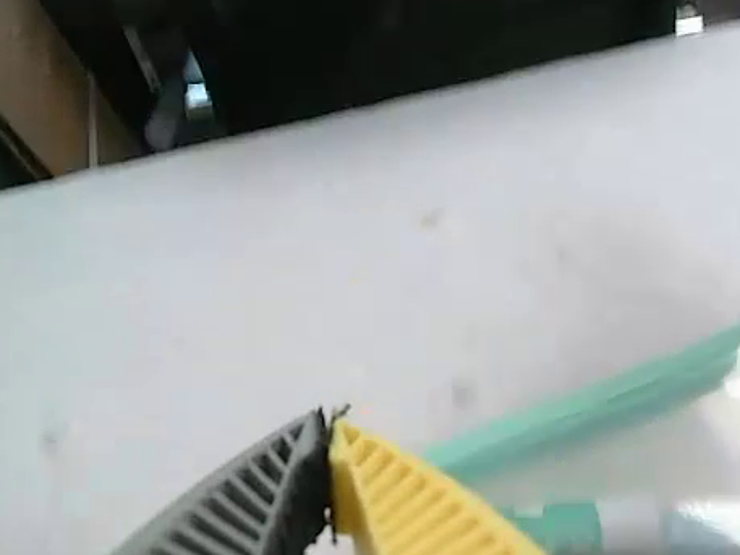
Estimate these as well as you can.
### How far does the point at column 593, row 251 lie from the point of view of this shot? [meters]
0.373 meters.

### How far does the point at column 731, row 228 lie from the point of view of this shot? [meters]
0.370 meters.

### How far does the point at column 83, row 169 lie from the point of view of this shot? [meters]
1.183 meters.

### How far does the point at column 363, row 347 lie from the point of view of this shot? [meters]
0.353 meters.

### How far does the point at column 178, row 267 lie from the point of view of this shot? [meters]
0.407 meters.

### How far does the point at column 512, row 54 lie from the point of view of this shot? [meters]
0.650 meters.

